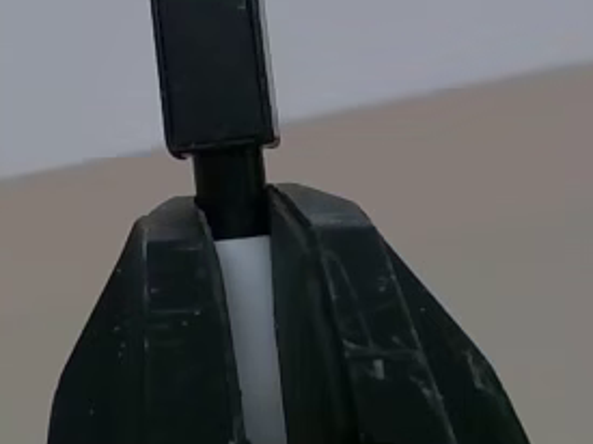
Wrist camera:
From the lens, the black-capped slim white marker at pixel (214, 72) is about 9.5 centimetres away.
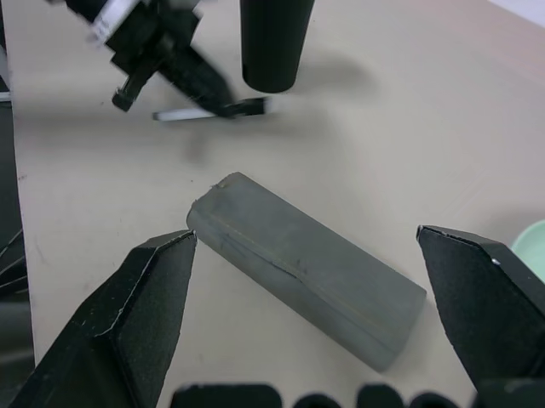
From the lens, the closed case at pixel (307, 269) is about 20.8 centimetres away.
